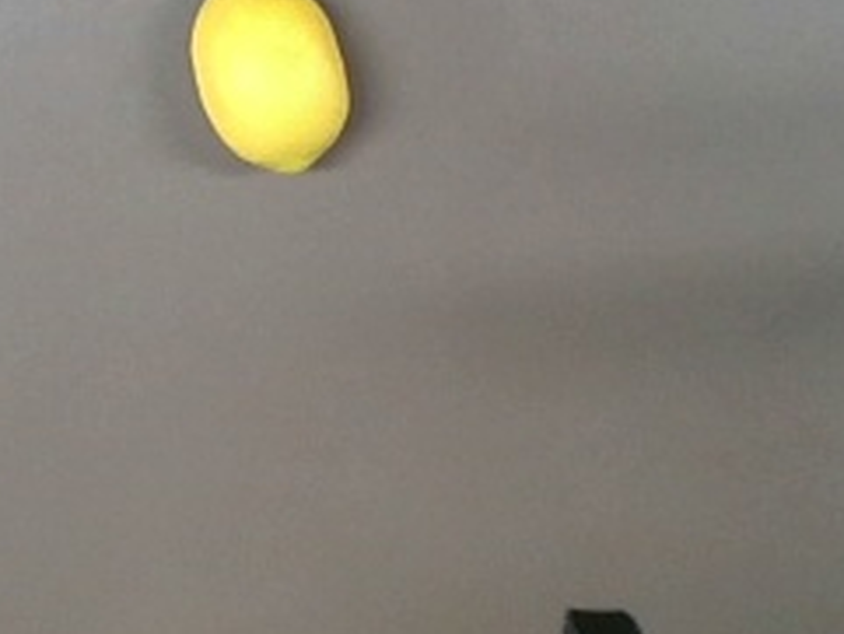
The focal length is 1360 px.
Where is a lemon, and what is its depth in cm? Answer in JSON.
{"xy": [264, 43], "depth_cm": 55.9}
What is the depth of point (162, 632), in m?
0.654
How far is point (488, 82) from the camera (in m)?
0.614
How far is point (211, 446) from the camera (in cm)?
64.1
